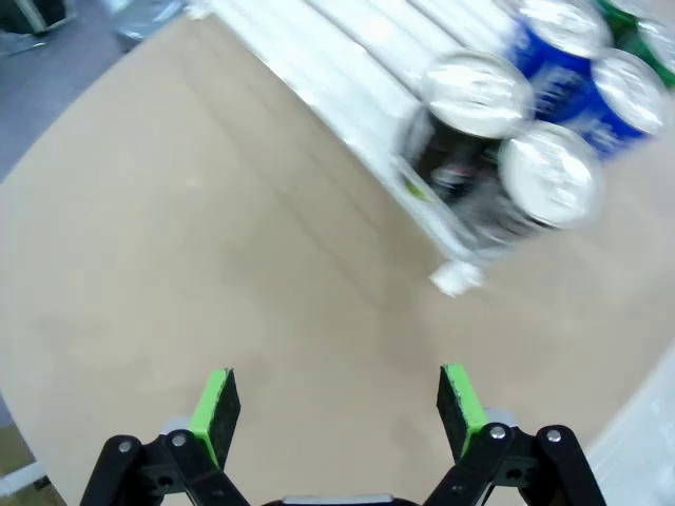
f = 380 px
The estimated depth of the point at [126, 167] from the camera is 11.7 inches.
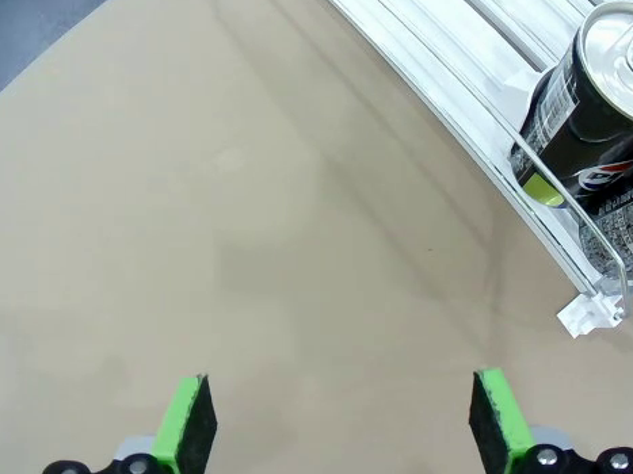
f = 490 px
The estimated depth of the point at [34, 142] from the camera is 12.5 inches.
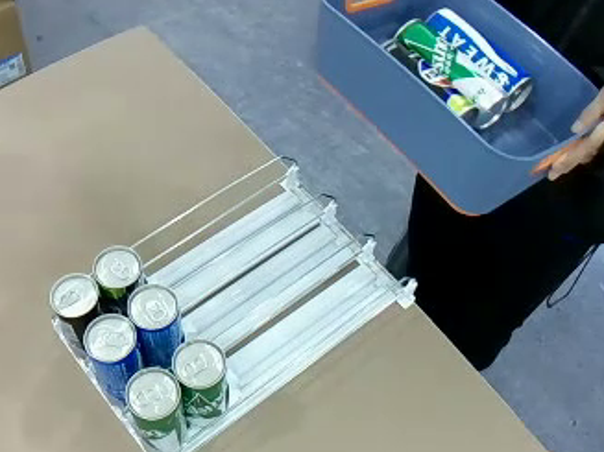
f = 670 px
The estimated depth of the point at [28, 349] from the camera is 29.4 inches.
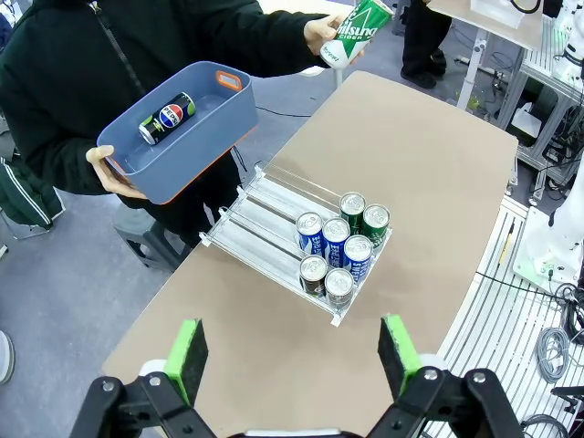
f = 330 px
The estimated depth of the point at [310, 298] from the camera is 26.6 inches.
